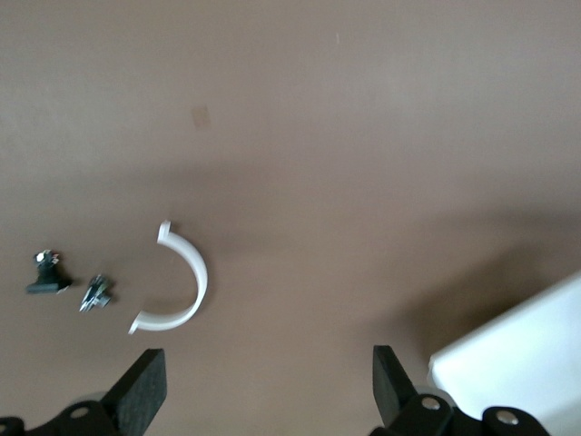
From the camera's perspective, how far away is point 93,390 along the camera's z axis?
62.8cm

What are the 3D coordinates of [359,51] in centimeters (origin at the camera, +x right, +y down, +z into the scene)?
(9.1, -23.3, 47.7)

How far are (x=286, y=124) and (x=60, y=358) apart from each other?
559 millimetres

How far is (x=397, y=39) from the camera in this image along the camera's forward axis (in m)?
0.47

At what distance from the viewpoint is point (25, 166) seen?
519 millimetres

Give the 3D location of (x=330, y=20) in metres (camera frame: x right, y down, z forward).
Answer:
(0.050, -0.269, 0.467)

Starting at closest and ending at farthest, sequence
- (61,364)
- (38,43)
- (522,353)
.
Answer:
(38,43) < (522,353) < (61,364)

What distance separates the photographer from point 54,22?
46.6 centimetres

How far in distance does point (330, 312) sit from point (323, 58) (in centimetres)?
38.9

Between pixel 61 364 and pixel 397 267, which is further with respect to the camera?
pixel 61 364

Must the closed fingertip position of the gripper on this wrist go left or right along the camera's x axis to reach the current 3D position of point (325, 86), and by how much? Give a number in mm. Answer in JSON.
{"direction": "right", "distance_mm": 55}

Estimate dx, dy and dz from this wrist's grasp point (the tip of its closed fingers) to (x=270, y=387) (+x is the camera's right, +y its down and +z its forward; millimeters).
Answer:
(-30, 234, 463)

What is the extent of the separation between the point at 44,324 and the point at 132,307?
157mm

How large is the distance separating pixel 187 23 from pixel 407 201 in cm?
39.8

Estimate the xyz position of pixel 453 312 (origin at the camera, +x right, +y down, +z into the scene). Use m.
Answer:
(0.268, 0.151, 0.585)

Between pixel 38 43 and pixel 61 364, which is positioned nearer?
pixel 38 43

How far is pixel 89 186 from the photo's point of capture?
528 mm

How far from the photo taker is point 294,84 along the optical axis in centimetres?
48.8

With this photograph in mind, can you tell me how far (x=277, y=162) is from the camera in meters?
0.52

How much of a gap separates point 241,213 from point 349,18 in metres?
0.31

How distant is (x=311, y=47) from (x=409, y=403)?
0.47m

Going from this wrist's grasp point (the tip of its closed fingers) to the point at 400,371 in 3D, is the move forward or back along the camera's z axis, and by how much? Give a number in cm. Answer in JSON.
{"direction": "back", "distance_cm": 4.0}

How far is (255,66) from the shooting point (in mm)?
482

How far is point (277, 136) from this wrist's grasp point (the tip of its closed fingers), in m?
0.39

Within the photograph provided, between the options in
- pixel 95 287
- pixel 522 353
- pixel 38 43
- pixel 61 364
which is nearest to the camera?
pixel 38 43

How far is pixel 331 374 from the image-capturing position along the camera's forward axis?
620 mm

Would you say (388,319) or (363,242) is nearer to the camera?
(363,242)
